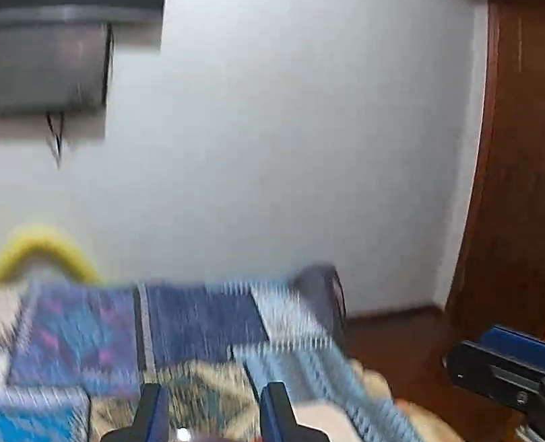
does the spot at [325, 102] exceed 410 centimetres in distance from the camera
No.
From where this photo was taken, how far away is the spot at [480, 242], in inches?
~81.8 inches.
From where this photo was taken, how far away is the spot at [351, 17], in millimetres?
~1620 millimetres.
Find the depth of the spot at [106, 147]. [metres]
~1.291 metres.
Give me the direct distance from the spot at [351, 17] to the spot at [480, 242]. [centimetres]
~132.6 centimetres.
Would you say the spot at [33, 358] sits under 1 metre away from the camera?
Yes.
